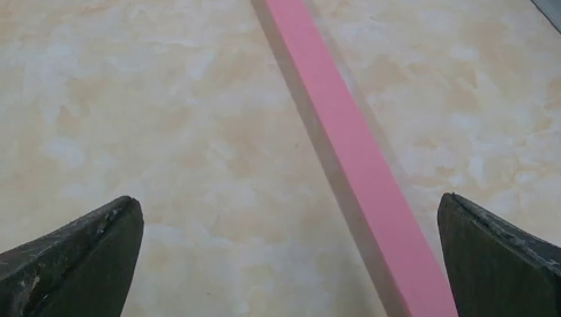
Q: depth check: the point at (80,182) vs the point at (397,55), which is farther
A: The point at (397,55) lies farther out.
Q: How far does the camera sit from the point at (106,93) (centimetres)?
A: Roughly 28.0 centimeters from the viewpoint.
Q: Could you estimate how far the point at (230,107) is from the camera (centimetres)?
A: That's 27.3 centimeters.
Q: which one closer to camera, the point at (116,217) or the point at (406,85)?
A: The point at (116,217) is nearer the lens.
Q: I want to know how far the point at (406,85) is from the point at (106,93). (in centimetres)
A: Roughly 16.8 centimeters in a straight line.
